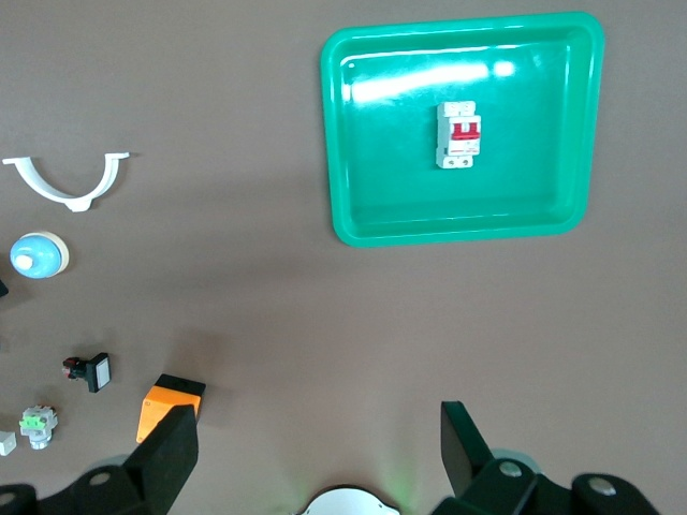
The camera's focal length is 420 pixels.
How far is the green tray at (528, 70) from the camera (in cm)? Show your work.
Real span ≈ 33.0 cm
Edge pixels: (326, 139), (595, 121)
Apparent span = √((595 - 326)² + (139 - 121)²) = 270 px
Distance from the camera = focal length · real span / apparent span = 420 · 33.0 / 270 = 51.3 cm
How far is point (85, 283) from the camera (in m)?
0.59
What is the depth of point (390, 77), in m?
0.51
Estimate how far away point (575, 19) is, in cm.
47.1
